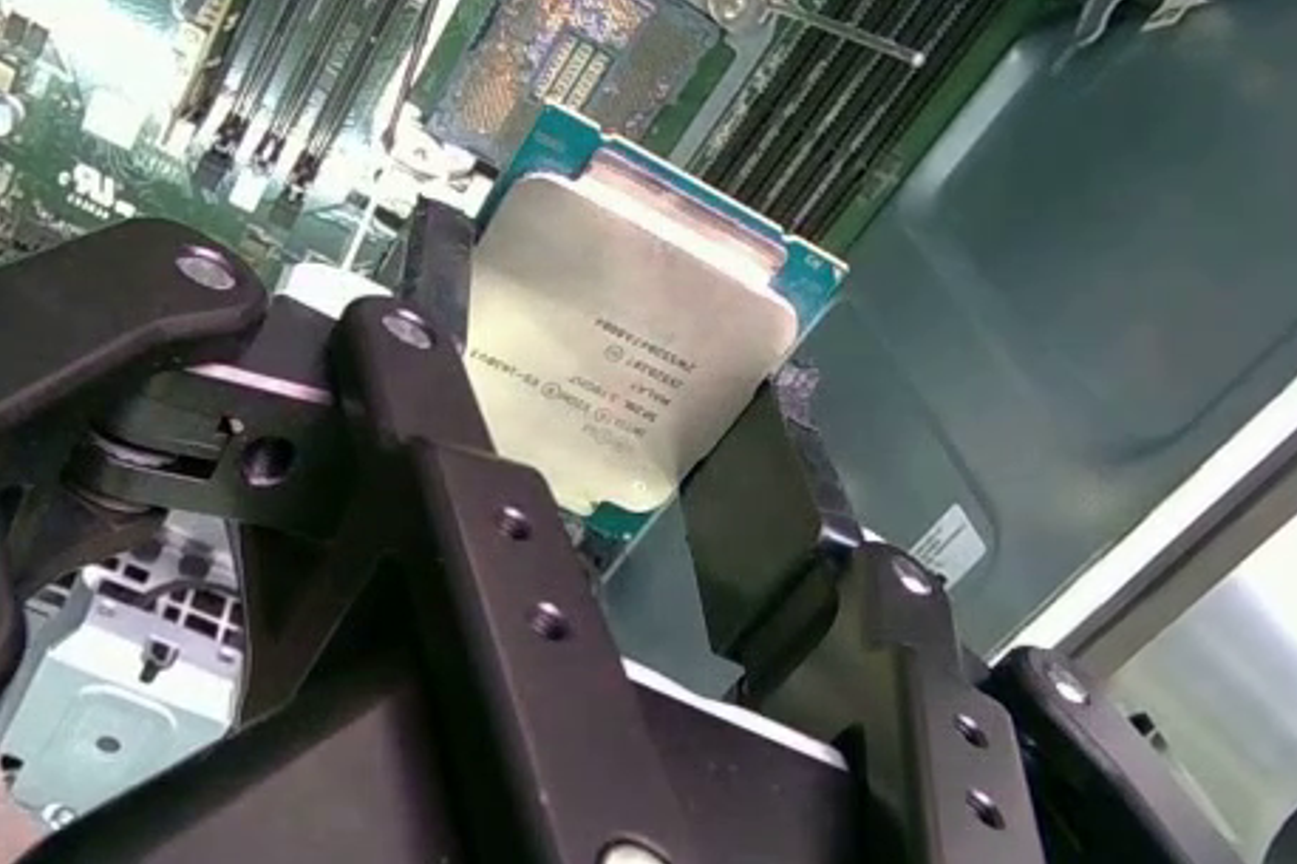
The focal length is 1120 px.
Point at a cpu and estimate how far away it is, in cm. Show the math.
Position in the image: (638, 347)
Edges: (473, 249), (741, 409)
Span in the image = √((741 − 473)² + (409 − 249)²) = 312 px
Actual span ≈ 4.2 cm
Depth = focal length × actual span ÷ span in the image = 1120 × 4.2 ÷ 312 = 15.1 cm
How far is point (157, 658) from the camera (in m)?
0.273
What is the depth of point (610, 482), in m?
0.156
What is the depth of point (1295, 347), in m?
0.165
